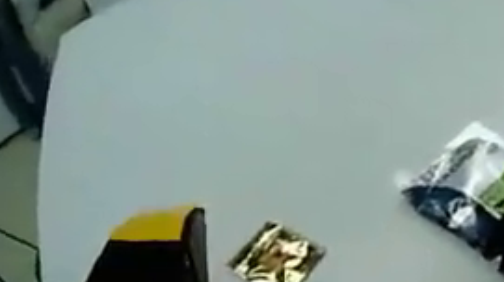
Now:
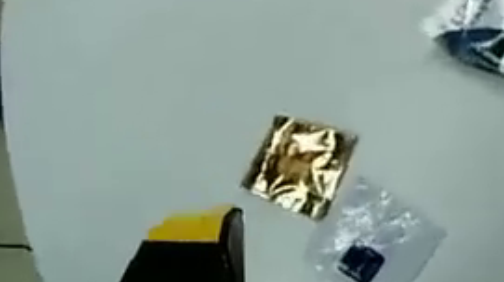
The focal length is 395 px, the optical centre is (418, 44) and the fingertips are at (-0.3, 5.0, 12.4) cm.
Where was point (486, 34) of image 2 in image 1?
[447, 193]
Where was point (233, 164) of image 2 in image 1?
[226, 247]
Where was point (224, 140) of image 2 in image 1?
[224, 227]
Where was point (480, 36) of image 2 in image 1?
[442, 194]
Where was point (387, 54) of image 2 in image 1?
[364, 195]
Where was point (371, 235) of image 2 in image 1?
out of view
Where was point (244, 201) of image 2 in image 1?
[227, 276]
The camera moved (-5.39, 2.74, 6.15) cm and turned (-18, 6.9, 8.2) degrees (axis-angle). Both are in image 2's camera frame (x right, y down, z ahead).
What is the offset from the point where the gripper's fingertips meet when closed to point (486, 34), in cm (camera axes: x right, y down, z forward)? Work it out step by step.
In image 1: (447, 193)
Lens distortion: small
Without the rotation = (447, 193) rotated by (18, -6.9, -8.2) degrees = (410, 60)
Shift in x = 410 - 486 = -76 px
Pixels from centre = 410 - 418 = -8 px
Depth = (focal length * move right - pixels from centre * move ahead) / shift = (395 * (-5.39) - (-8) * 6.15) / (-76) = (-2129.05 - (-49.2)) / (-76) = -2079.85 / (-76) = 27.4 cm
Right of the camera = (x - centre x) * depth / focal length = (486 - 418) * 27.4 / 395 = 4.7 cm
Down from the camera = (y - centre y) * depth / focal length = (34 - 44) * 27.4 / 395 = -0.7 cm
Offset = (right, down, depth) - fingertips = (4.7, -0.7, 27.4) - (-0.3, 5.0, 12.4) = (5.0, -5.7, 15.0) cm
Between the fingers? no
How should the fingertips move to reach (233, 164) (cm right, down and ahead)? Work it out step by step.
In image 1: (226, 247)
Lens distortion: too large to triangulate
Depth by eye ~ 24.6 cm
Right of the camera ~ -13.0 cm
Down from the camera ~ 8.4 cm
Offset = (right, down, depth) - fingertips = (-13.0, 8.4, 24.6) - (-0.3, 5.0, 12.4) = (-12.7, 3.4, 12.2) cm
Between the fingers? no
